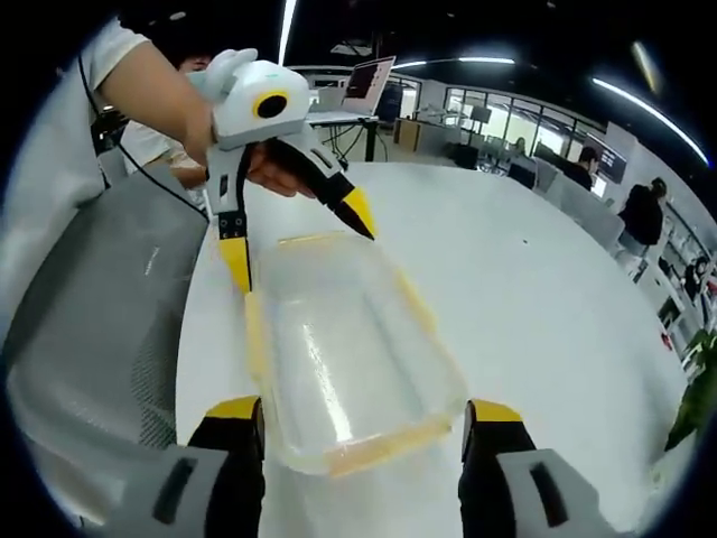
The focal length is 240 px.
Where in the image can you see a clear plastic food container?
(336, 359)

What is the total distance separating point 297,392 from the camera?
150 mm

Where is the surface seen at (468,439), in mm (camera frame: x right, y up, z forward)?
(45, -64, 75)

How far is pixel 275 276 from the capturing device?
201 mm

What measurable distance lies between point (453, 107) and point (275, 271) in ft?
19.792

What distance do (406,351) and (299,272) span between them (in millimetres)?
114

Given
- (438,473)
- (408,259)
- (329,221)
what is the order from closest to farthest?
(438,473), (408,259), (329,221)

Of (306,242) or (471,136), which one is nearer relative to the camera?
(306,242)

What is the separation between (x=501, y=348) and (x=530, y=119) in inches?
220.40

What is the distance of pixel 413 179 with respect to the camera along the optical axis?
22.86 inches

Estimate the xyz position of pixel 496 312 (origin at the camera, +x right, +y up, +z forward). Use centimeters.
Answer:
(16.8, -3.3, 25.5)

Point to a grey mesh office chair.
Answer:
(101, 314)

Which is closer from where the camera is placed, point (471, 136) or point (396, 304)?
point (396, 304)

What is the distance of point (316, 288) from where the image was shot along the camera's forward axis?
0.218 meters

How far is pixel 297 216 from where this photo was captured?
0.381m

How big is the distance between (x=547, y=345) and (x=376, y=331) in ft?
0.733

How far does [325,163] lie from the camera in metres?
0.190

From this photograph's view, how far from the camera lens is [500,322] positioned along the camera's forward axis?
0.797ft

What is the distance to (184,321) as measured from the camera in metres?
0.208
